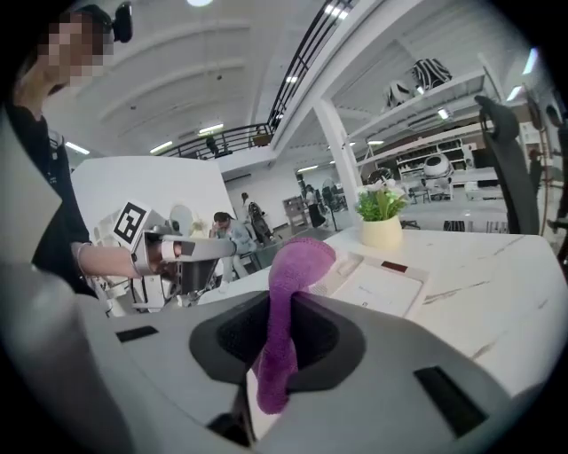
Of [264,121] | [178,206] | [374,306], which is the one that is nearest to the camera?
[374,306]

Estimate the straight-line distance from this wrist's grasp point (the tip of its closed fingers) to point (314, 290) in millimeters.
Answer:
130

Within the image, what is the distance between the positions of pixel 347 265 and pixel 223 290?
39.3 centimetres

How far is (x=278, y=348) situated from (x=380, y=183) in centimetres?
39.5

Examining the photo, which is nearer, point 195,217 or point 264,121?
point 195,217

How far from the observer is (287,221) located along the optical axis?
219.19 inches

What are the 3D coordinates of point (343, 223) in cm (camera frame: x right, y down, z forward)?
(177.7, -3.6, 375.6)

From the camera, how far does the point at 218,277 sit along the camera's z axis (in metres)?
2.21

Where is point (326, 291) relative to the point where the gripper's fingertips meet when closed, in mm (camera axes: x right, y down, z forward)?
(75, 51, 86)

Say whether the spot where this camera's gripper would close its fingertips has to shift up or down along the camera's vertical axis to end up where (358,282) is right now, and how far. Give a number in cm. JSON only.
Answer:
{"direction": "down", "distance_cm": 3.1}

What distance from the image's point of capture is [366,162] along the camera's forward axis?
1566mm

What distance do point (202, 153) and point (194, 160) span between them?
232.4 centimetres

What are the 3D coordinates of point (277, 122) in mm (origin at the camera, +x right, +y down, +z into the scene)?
(-173, -3185, 3560)

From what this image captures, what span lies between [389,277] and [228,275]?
181.6 cm

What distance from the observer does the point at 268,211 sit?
531.7cm

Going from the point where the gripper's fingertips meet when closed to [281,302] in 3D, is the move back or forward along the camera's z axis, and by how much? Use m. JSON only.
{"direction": "back", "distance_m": 0.019}

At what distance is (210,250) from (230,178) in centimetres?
504.1

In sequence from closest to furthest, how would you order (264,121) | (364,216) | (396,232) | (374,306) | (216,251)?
(374,306) < (216,251) < (396,232) < (364,216) < (264,121)

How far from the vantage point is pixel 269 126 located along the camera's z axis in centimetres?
385.7

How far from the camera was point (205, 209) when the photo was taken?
6.911ft

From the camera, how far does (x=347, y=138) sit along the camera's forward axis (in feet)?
5.45

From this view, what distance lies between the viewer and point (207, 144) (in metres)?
3.62

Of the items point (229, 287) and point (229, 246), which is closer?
point (229, 246)

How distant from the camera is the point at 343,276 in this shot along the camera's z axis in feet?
0.66

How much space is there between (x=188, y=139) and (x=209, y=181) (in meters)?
4.58

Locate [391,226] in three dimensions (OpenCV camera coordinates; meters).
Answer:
(0.298, 0.004, 0.307)

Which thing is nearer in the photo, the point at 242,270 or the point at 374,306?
the point at 374,306
